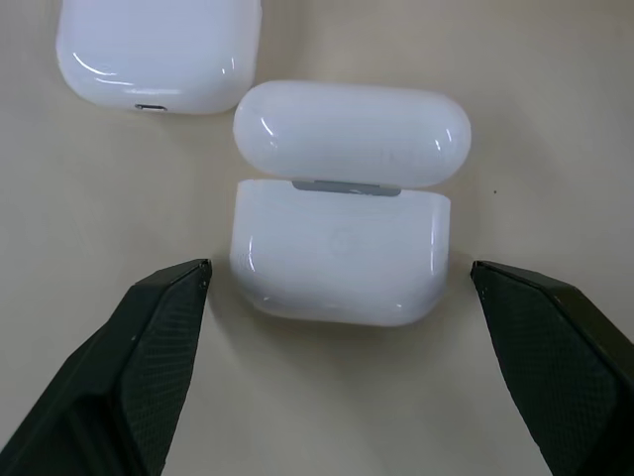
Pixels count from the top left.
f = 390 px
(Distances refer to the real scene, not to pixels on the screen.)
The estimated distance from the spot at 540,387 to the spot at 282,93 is 8 cm.
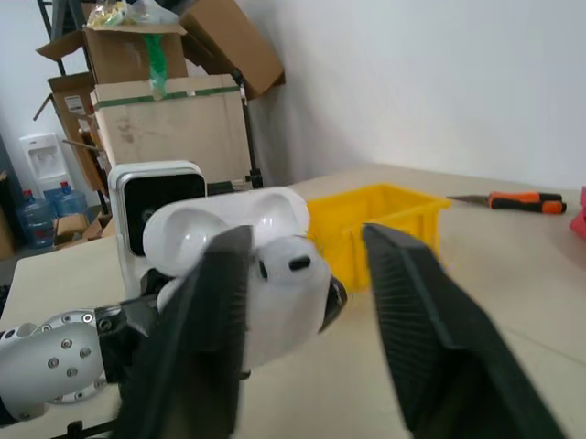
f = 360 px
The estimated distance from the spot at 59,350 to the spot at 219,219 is 17 cm.
